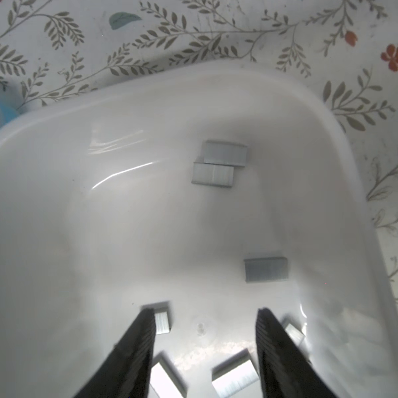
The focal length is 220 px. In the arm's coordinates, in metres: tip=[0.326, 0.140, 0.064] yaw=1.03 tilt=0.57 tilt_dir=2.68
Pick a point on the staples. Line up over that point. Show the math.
Staples: pixel (223, 153)
Going straight down, the gripper lands at: (207, 285)
Offset right in the picture ≈ 0.010 m
Offset up in the picture ≈ 0.080 m
Picture right, in the arm's axes = (cos(yaw), sin(yaw)) = (cos(1.03), sin(1.03)) = (0.515, 0.857)
Picture up, in the arm's axes = (-sin(yaw), cos(yaw)) = (-0.857, 0.515)
Move = offset right × picture right + offset up × picture up = 0.010 × (0.515, 0.857) + 0.080 × (-0.857, 0.515) = (-0.063, 0.050) m
Target = tip + move = (0.326, 0.140) + (-0.063, 0.050) = (0.263, 0.190) m
Length of the move = √((-0.063)² + 0.050²) = 0.080 m
Lined up before moving (within 0.02 m)? 0.080 ≥ 0.02, so no
